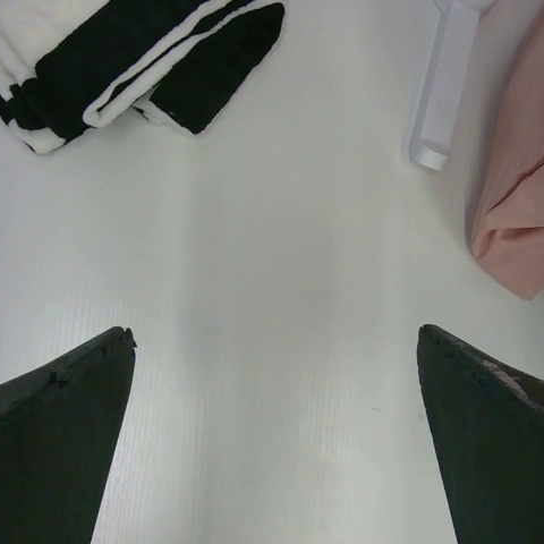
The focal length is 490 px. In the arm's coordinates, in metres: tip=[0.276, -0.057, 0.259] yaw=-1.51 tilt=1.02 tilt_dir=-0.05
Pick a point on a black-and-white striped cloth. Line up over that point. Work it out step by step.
Black-and-white striped cloth: pixel (69, 61)
Going straight down, the gripper lands at: (222, 336)
Error right in the image: about -0.111 m
Error up in the image: about 0.188 m
Image right, in the arm's axes = (cos(yaw), sin(yaw)) = (cos(-1.51), sin(-1.51)) = (0.061, -0.998)
Image up, in the arm's axes = (-sin(yaw), cos(yaw)) = (0.998, 0.061)
Move = error right * image right + error up * image up = -0.111 * (0.061, -0.998) + 0.188 * (0.998, 0.061) = (0.181, 0.122) m
Goal = tip + move = (0.276, -0.057) + (0.181, 0.122) = (0.457, 0.065) m
Length of the move = sqrt(0.181^2 + 0.122^2) = 0.218 m
Lined up to begin with (within 0.02 m)? 0.218 >= 0.02, so no
